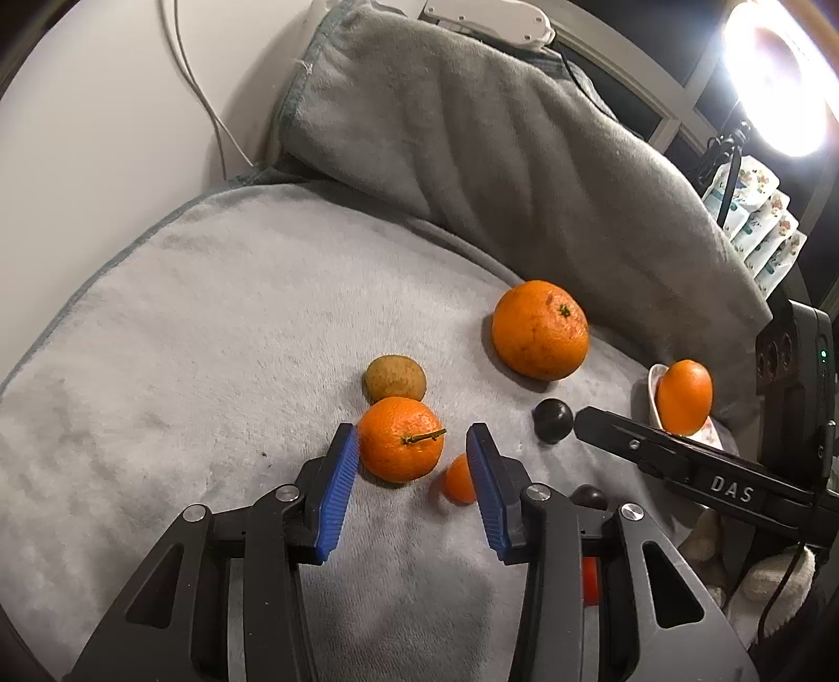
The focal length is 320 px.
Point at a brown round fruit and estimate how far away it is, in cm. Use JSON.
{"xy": [395, 378], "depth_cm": 14.9}
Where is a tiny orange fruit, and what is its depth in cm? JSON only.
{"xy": [458, 479], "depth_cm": 13.3}
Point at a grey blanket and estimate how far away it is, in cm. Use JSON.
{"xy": [210, 326], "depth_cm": 14.2}
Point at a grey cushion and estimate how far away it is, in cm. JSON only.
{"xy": [498, 137], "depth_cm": 21.4}
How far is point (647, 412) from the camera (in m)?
0.26
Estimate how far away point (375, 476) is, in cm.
13.2
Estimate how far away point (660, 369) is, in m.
0.27
